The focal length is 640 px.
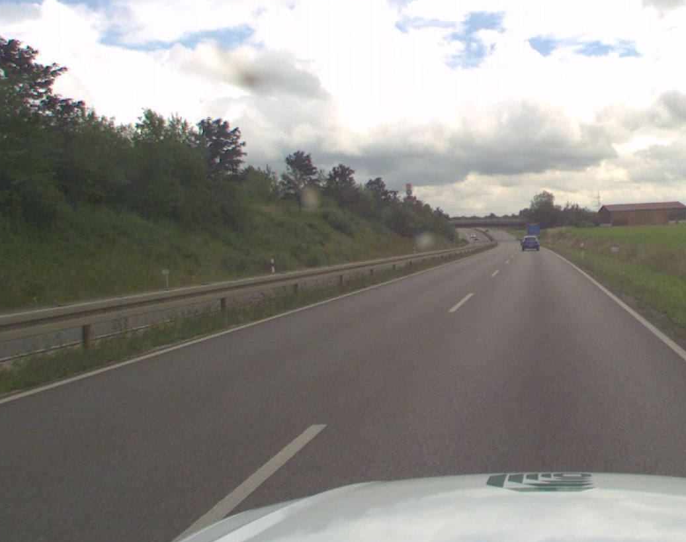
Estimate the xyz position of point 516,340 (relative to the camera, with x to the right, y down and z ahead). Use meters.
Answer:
(2.51, 1.01, 8.98)

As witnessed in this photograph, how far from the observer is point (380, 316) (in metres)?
12.9

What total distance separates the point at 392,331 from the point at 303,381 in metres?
3.65

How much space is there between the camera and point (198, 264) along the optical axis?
42384 millimetres

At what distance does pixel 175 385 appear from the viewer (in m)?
7.77

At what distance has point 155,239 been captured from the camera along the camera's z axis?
42.9m

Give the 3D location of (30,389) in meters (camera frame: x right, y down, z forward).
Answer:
(-3.15, 1.23, 8.31)

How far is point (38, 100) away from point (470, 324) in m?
37.2

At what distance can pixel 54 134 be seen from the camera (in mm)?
39065

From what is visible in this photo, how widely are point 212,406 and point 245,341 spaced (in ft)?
13.6

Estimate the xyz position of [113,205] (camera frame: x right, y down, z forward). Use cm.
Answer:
(-1332, -418, 4565)

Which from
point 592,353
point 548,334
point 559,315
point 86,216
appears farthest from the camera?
point 86,216

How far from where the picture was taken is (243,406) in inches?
261

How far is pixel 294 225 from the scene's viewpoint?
2808 inches

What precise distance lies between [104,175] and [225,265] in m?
8.24

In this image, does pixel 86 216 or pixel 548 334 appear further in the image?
pixel 86 216

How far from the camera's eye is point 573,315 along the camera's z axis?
1130 centimetres

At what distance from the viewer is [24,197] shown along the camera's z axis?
3603cm

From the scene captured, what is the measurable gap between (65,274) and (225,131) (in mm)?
30052

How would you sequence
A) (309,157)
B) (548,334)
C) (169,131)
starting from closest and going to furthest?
(548,334)
(169,131)
(309,157)

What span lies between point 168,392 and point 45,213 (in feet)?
104

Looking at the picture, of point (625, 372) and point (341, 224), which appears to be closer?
point (625, 372)

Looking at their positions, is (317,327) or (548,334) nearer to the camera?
(548,334)
